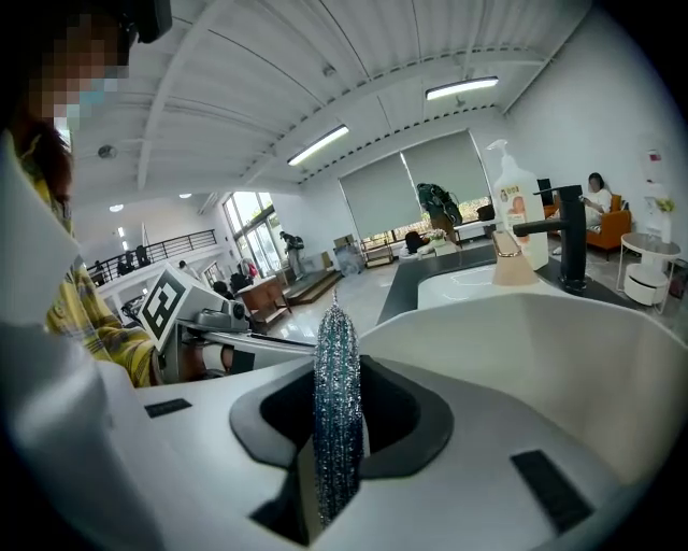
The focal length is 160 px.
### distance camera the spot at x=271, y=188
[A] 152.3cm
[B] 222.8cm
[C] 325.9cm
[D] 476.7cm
C

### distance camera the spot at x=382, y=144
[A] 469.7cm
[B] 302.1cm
B

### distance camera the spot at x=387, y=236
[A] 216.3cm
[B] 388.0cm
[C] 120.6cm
B

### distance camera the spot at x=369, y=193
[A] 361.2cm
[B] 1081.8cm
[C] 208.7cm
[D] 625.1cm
A

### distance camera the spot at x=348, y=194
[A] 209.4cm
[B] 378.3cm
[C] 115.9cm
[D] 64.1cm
B

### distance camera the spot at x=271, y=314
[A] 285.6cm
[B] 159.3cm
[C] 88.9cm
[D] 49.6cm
A

